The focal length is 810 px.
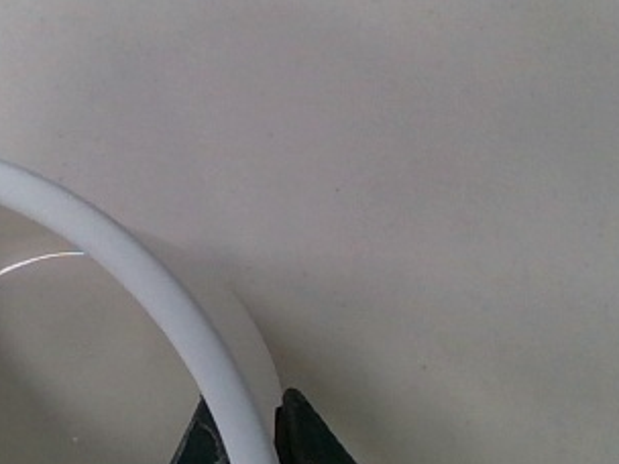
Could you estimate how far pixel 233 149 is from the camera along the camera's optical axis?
0.604 feet

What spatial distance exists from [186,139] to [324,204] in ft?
0.114

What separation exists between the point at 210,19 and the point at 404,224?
0.213 ft

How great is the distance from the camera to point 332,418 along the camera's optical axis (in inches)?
6.99

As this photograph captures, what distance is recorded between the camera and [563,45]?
195 millimetres

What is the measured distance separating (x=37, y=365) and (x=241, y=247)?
0.170 feet

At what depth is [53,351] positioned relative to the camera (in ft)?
0.564

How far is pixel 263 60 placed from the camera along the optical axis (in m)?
0.188

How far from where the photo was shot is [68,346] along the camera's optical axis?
172 mm

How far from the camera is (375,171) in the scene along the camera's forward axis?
187 mm

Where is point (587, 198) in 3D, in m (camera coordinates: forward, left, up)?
(0.191, -0.061, 0.007)

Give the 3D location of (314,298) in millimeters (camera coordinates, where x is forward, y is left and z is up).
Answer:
(181, -1, -15)

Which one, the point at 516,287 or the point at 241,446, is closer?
the point at 241,446

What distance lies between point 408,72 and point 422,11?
15 millimetres

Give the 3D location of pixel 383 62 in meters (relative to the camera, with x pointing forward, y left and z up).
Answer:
(0.191, -0.016, 0.039)

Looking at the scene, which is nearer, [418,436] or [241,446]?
[241,446]

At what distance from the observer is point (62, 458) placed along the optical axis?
0.168m

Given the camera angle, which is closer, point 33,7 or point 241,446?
point 241,446

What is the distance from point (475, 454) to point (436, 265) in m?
0.041

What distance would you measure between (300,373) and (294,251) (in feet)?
0.088

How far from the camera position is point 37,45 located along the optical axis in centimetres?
18.3
